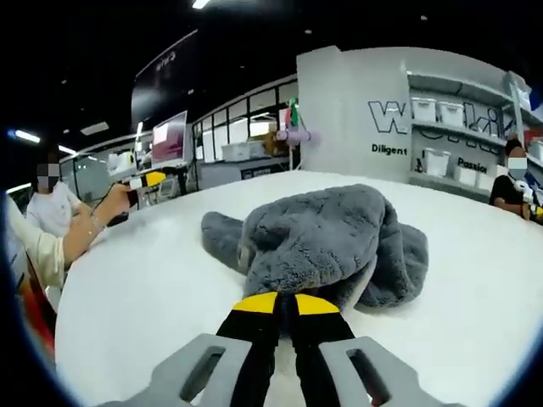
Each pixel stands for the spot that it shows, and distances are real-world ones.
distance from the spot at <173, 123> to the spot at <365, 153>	2.41 meters
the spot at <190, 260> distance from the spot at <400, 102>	2.78 meters
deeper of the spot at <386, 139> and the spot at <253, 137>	the spot at <253, 137>
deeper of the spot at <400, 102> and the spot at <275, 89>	the spot at <275, 89>
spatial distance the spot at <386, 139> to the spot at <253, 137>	2.29 meters
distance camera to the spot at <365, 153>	2.31 meters
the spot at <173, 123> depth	0.69 meters
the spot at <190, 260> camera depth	0.25 meters
